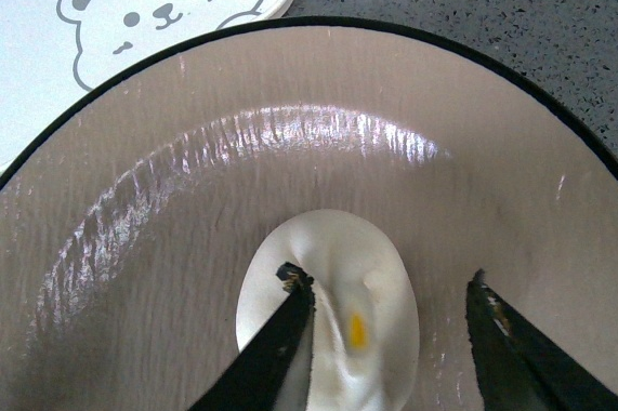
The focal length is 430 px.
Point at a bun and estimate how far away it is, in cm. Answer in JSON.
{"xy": [329, 333], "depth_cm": 10.7}
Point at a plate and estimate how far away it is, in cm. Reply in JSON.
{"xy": [521, 209], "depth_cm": 12.7}
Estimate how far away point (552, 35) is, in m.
0.19
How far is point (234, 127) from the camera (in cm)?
15.5
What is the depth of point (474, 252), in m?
0.13
